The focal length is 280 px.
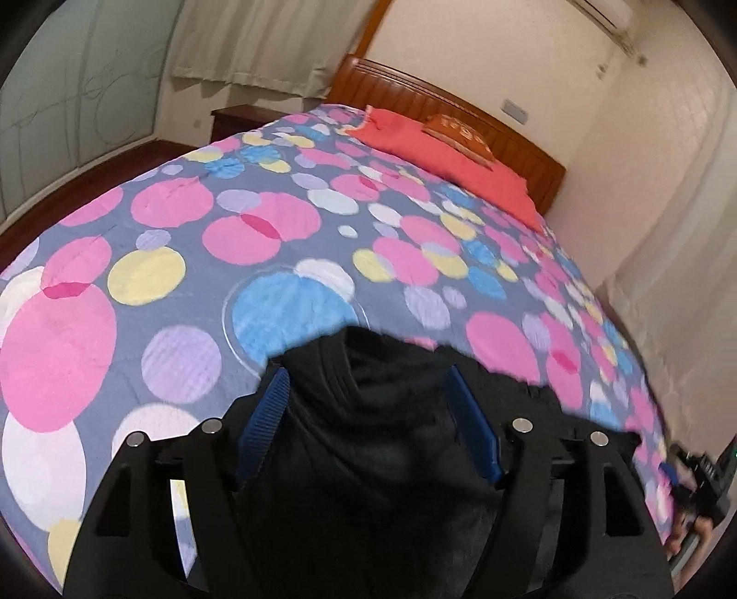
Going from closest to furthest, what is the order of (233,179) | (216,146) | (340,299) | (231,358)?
(231,358), (340,299), (233,179), (216,146)

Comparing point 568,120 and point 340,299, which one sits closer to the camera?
point 340,299

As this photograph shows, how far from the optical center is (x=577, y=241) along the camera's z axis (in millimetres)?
1127

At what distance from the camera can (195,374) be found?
0.203 metres

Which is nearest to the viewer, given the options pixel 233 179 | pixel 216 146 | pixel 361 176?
pixel 233 179

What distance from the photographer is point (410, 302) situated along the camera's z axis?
0.391 m

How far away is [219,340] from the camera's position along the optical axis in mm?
236

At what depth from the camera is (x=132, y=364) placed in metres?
0.176

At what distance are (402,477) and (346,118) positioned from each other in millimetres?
1420

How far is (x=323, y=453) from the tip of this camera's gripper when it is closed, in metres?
0.105

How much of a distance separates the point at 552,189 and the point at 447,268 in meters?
1.445

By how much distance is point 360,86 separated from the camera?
3.963ft

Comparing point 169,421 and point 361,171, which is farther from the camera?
point 361,171

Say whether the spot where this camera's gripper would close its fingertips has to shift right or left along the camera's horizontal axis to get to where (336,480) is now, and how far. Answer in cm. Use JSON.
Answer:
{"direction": "left", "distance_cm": 2.4}

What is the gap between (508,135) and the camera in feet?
4.139

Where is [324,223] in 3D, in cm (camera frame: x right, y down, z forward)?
(-7.6, -12.5, 45.8)

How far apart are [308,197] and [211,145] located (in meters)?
0.317

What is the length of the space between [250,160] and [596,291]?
130.1cm

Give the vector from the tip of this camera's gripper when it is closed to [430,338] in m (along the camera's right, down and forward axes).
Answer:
(0.078, 0.017, 0.225)

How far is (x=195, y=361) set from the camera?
0.210 metres

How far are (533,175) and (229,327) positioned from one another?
5.675 feet

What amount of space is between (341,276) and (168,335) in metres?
0.229

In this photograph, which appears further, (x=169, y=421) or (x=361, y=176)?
(x=361, y=176)

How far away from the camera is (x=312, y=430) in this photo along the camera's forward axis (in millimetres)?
196

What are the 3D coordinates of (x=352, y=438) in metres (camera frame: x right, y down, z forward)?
(-0.013, 0.108, 0.201)

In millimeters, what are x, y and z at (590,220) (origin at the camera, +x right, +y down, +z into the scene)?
(1092, -386, 1046)

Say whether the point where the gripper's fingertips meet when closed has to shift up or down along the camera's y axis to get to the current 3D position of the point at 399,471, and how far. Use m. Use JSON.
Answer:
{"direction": "down", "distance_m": 0.101}
